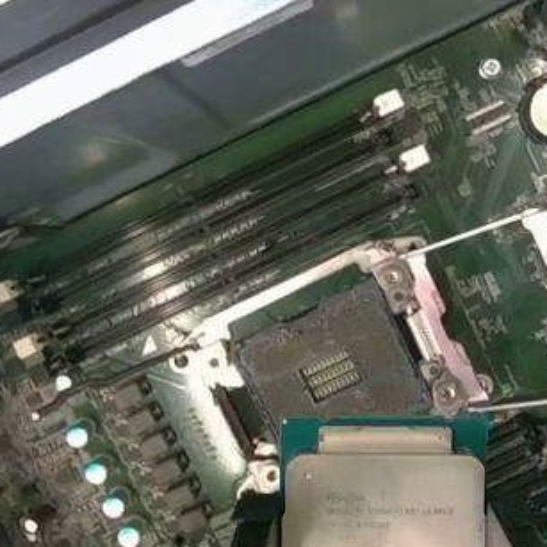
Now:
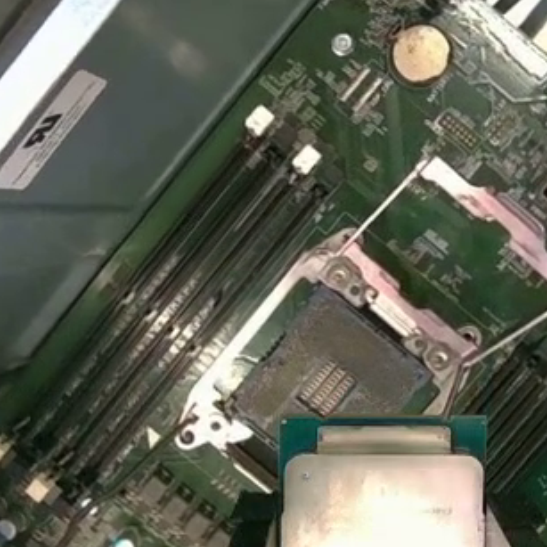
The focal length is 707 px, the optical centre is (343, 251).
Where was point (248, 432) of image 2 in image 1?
[240, 381]
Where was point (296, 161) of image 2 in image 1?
[405, 155]
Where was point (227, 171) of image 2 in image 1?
[333, 135]
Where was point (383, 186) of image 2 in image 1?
[468, 214]
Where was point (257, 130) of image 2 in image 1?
[382, 111]
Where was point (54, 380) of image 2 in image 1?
[82, 252]
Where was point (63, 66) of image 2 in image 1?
out of view
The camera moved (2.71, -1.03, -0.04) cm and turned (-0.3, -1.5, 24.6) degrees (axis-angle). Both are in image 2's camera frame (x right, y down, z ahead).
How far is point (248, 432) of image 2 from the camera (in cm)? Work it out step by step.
Match in image 1: (240, 381)
Lens distortion: small
Without the rotation = (240, 381) rotated by (0.3, 1.5, -24.6) degrees = (321, 404)
Shift in x = 321 − 248 = 73 px
Pixels from centre = 321 − 343 = -22 px
Depth = (focal length × move right − pixels from centre × move ahead) ÷ shift = (707 × 2.71 − (-22) × (-0.04)) ÷ 73 = (1915.97 − 0.88) ÷ 73 = 1915.09 ÷ 73 = 26.2 cm
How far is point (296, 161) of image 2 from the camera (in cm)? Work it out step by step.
Match in image 1: (405, 155)
Lens distortion: small
Without the rotation = (405, 155) rotated by (0.3, 1.5, -24.6) degrees = (377, 130)
Shift in x = 377 − 296 = 81 px
Pixels from centre = 377 − 343 = 34 px
Depth = (focal length × move right − pixels from centre × move ahead) ÷ shift = (707 × 2.71 − 34 × (-0.04)) ÷ 81 = (1915.97 − (-1.36)) ÷ 81 = 1917.33 ÷ 81 = 23.7 cm
